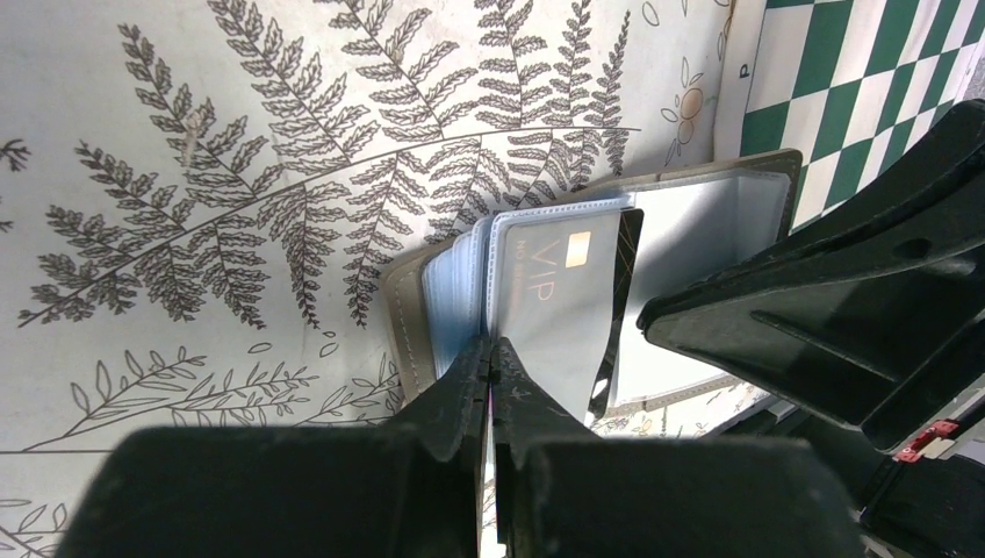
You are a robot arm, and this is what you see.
Must the jaws be moved left so they line up with the grey VIP card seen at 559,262?
no
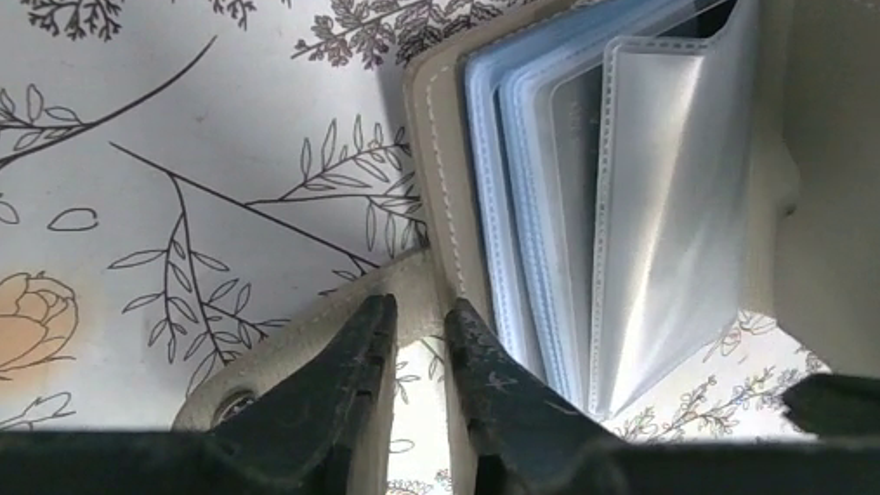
Must the jaws be moved left so they line up with the edge-on card holder seen at 670,228?
no
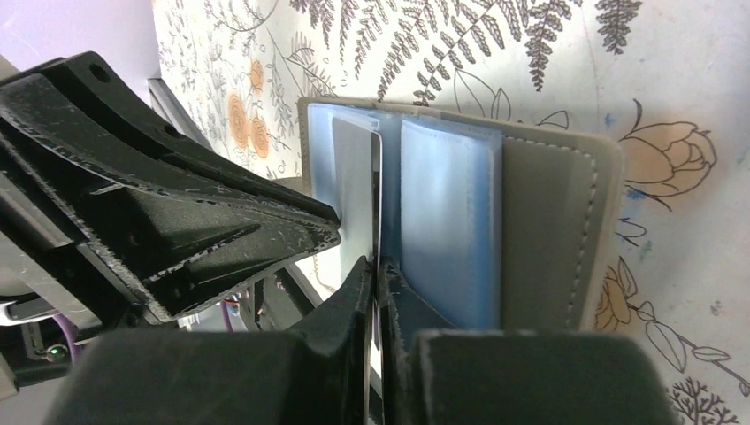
Must the jaws be moved left so they line up with the grey cover seen at 563,166?
no
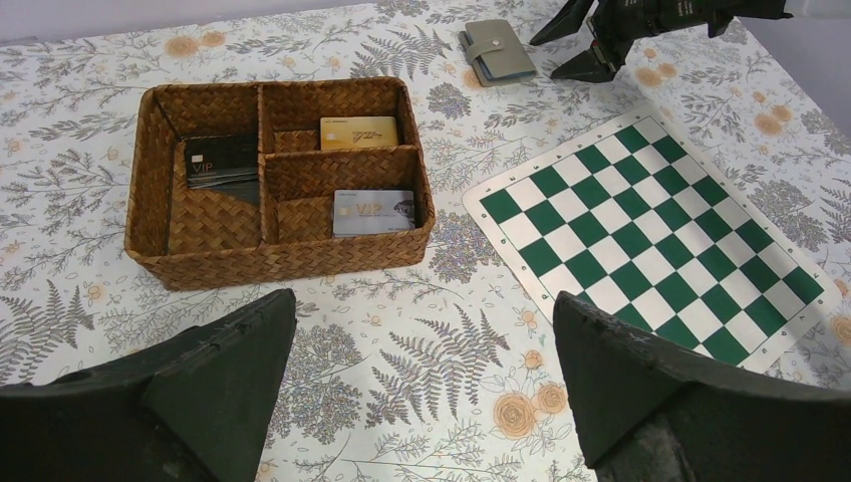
Must the jaws be moved left so they line up with the wicker basket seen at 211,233?
yes
